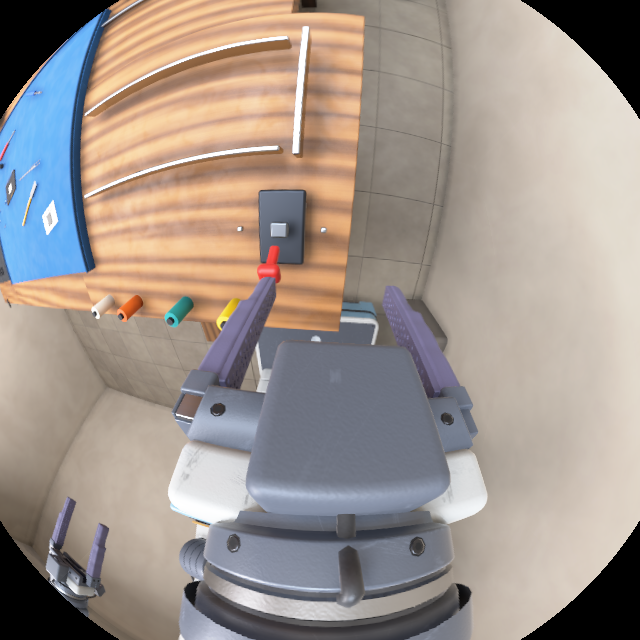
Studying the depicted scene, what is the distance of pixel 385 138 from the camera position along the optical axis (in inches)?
27.77

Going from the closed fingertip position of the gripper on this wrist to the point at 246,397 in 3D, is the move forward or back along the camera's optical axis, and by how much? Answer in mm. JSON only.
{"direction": "back", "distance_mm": 106}

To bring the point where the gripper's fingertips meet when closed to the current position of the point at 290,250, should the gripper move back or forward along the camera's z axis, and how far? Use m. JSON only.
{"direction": "forward", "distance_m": 0.117}

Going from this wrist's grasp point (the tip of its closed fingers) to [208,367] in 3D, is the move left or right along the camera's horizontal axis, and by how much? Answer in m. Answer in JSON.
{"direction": "left", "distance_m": 0.052}

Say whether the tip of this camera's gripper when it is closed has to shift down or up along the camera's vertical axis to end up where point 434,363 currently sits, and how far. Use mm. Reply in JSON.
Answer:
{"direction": "down", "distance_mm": 41}

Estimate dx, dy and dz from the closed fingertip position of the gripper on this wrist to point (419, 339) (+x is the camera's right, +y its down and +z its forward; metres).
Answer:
(0.042, 0.031, -0.060)

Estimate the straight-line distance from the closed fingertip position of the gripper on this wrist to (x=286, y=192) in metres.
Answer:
0.159

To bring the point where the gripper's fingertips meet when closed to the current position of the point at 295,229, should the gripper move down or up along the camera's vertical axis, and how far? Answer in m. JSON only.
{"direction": "up", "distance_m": 0.092}

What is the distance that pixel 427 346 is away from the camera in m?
0.102

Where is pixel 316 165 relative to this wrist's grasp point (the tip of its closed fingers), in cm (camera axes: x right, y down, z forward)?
(-1.2, -17.2, 7.3)

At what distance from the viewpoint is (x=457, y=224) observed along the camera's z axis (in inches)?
29.48

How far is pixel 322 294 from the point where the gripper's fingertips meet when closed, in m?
0.176

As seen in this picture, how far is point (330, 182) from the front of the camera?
252 mm

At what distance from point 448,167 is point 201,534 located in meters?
1.507

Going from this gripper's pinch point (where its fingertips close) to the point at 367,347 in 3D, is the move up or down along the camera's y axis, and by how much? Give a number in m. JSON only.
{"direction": "down", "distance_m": 0.028}

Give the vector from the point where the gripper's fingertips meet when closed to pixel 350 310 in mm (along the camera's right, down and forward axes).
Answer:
(126, -20, 824)

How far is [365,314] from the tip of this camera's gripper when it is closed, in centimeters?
83.4

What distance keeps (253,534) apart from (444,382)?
0.279 feet

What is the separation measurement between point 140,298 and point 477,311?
0.935 meters

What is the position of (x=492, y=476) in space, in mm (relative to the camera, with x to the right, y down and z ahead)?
(505, 458, 416)
